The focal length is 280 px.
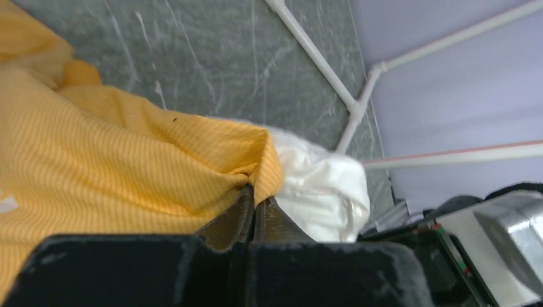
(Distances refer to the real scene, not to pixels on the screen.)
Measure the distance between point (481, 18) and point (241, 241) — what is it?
806 millimetres

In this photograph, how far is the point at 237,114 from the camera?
53.8 centimetres

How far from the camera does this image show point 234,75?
541mm

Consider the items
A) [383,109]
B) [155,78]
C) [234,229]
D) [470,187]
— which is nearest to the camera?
[234,229]

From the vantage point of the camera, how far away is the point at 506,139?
2.093ft

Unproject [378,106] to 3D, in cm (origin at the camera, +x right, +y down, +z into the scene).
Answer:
(34.0, -15.4, 86.8)

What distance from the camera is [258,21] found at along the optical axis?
0.590 meters

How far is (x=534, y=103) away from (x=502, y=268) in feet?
2.105

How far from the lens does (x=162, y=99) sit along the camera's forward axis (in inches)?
17.84

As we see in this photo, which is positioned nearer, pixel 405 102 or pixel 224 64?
pixel 224 64

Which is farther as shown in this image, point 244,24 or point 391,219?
point 391,219

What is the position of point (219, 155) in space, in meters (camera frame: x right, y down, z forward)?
(-0.028, 0.000, 0.155)

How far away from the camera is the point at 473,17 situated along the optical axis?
633mm

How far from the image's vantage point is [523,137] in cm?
61.5

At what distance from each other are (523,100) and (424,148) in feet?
0.796

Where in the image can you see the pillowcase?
(128, 153)

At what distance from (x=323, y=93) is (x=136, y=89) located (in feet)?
1.431

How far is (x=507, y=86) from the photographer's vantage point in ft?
2.019
